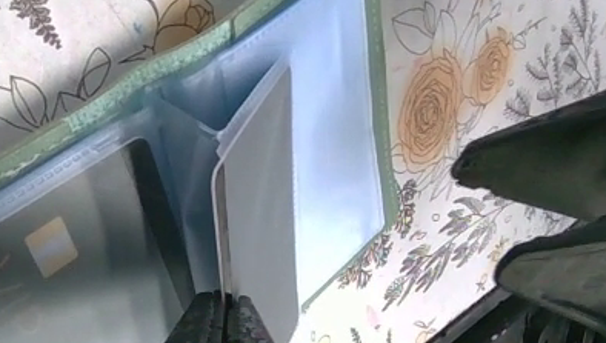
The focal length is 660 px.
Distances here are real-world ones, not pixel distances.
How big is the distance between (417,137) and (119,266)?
131mm

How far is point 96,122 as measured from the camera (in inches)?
5.20

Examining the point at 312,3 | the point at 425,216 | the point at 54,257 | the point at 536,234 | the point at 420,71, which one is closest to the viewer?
the point at 54,257

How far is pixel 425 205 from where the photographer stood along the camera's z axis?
259 mm

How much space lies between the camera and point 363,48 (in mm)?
196

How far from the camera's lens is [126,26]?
0.141 metres

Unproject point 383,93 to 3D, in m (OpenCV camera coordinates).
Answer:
(0.024, -0.024, 0.214)

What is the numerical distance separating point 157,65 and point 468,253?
19.9 cm

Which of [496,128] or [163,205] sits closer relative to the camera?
[163,205]

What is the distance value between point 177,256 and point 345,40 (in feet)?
0.247

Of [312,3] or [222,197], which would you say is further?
[312,3]

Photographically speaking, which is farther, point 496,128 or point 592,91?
point 592,91

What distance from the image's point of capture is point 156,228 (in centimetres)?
14.9

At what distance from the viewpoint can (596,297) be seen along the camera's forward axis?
0.536 feet

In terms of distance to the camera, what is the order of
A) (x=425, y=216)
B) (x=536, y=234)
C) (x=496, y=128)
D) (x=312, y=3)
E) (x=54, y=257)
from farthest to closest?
(x=536, y=234) → (x=496, y=128) → (x=425, y=216) → (x=312, y=3) → (x=54, y=257)

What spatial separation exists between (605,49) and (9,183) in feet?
1.052

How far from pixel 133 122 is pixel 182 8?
1.22 inches

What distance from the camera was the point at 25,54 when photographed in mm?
125

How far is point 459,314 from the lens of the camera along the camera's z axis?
1.037ft

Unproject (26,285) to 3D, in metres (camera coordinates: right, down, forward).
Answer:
(-0.056, 0.023, 0.127)

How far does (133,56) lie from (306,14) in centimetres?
4.8

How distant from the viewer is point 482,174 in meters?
0.197

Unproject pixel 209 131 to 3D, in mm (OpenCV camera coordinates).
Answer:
(-19, -8, 136)
